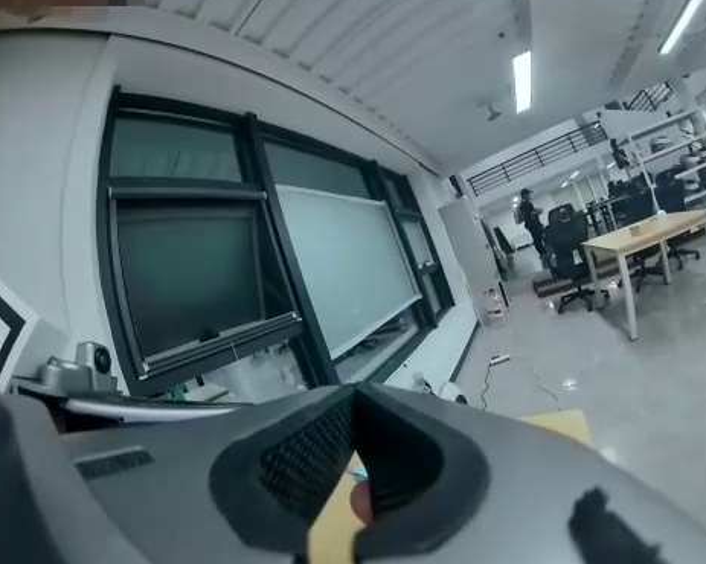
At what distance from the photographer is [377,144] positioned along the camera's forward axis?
244.7 centimetres

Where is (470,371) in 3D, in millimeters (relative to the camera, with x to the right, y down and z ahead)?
(1164, 898, 2077)

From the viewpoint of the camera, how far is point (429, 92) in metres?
2.05

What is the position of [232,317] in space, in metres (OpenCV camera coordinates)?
(-0.727, 0.221, 1.297)

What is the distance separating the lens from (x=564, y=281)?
2.78 meters

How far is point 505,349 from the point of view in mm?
2144

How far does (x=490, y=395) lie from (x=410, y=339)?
1.01m

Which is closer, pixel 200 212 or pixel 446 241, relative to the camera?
pixel 200 212

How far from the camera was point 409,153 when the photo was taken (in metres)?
2.96

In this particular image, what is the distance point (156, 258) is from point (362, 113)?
2.28m

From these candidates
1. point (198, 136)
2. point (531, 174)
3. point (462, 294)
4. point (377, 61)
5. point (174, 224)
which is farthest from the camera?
point (531, 174)

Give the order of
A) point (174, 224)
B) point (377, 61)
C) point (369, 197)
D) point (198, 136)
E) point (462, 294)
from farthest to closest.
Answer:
point (462, 294)
point (369, 197)
point (377, 61)
point (198, 136)
point (174, 224)

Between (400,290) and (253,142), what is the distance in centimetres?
192.1

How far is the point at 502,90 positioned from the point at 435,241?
7.676 feet

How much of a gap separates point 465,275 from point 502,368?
61.47 inches

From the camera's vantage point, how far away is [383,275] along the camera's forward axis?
2.27m

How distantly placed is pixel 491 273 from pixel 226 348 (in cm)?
315.1

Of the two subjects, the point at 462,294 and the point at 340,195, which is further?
the point at 462,294

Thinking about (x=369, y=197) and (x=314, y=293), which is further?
(x=369, y=197)

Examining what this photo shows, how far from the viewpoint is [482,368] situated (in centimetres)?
202.1

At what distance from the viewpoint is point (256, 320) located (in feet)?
4.67

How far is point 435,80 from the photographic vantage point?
1868 mm

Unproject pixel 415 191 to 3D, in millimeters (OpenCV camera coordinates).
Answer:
(992, -1437, 3419)
